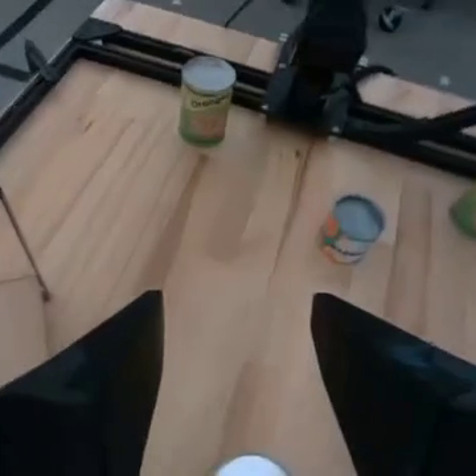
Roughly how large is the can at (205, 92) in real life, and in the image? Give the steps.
Real size ~ 11.3 cm
Endpoints: (195, 143), (212, 57)
Size in the image = sqrt((212 - 195)**2 + (143 - 57)**2) = 88 px
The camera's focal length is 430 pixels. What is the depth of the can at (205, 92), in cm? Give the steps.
Distance = focal length * real size / size in the image = 430 * 11.3 / 88 = 55.2 cm
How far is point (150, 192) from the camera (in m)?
0.556
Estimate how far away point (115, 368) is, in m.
0.066
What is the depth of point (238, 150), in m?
0.610
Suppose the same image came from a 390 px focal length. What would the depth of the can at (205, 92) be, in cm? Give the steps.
Distance = focal length * real size / size in the image = 390 * 11.3 / 88 = 50.1 cm
